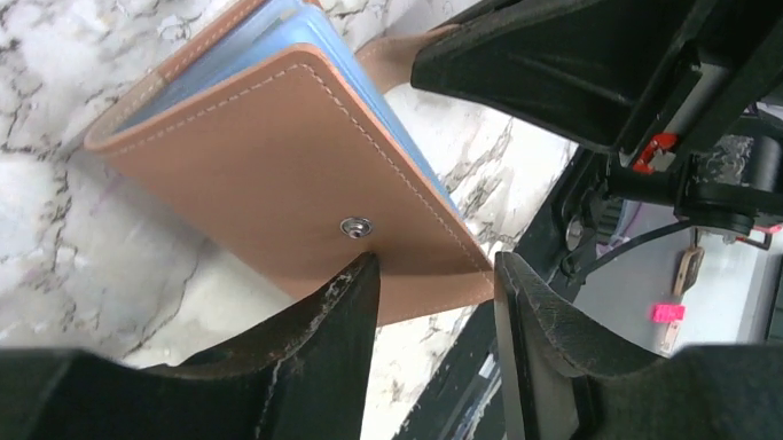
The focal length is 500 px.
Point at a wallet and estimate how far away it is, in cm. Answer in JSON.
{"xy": [257, 134], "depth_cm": 11.2}
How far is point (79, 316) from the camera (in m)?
0.132
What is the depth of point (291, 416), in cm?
6.5
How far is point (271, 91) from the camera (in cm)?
10.3
